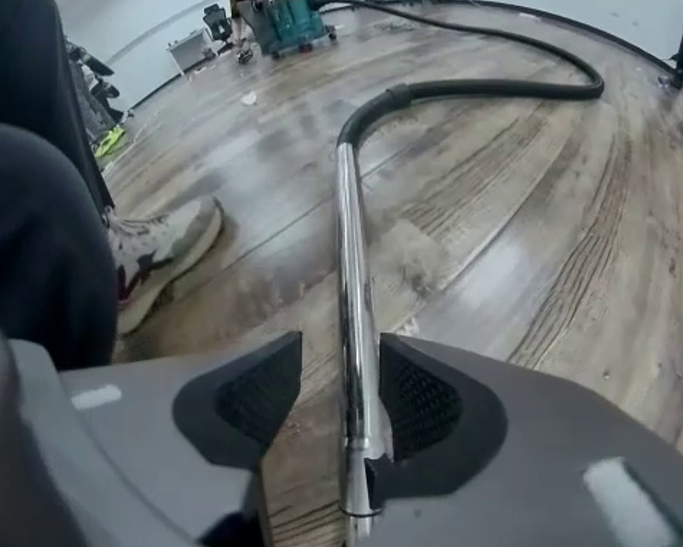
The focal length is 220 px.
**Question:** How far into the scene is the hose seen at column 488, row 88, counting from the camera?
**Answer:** About 13 inches.

